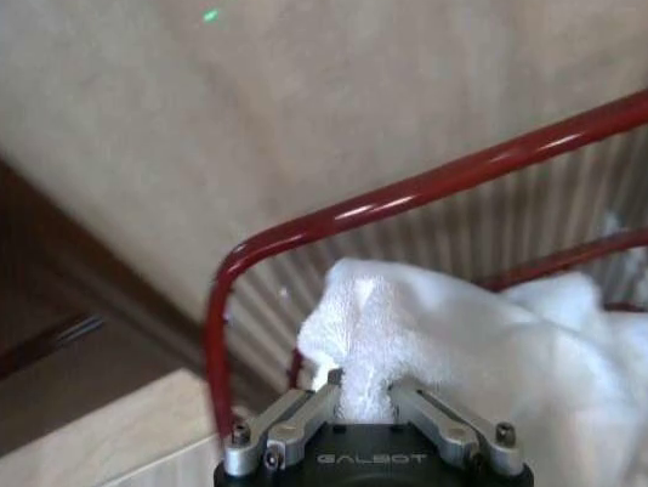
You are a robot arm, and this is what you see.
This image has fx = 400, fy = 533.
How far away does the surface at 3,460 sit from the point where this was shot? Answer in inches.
Its depth is about 32.3 in.
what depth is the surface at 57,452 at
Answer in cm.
Maybe 79.5 cm.
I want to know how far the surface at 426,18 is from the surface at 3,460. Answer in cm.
Somewhere around 100.5 cm.
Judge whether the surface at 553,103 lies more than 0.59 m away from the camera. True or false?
False
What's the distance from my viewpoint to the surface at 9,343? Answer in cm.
Estimated at 57.7 cm.
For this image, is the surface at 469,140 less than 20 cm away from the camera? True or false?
False
